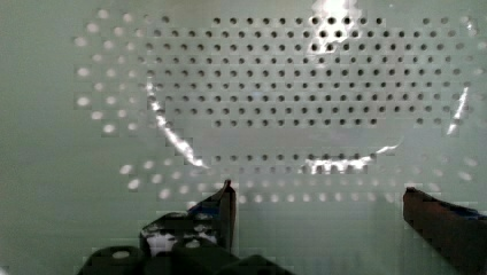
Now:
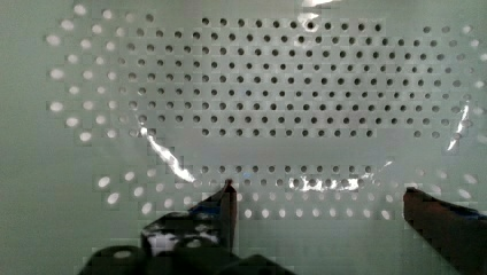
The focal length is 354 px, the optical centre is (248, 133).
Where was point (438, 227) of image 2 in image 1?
on the gripper
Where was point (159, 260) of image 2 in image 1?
on the gripper
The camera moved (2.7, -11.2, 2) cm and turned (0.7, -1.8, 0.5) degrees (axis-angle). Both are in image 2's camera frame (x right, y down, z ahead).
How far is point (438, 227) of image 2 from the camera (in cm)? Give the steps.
Match in image 1: it moves with the camera, so can't triangulate
Estimated depth ≈ 14.2 cm
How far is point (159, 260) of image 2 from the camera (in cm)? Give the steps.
Match in image 1: it moves with the camera, so can't triangulate
Estimated depth ≈ 10.1 cm
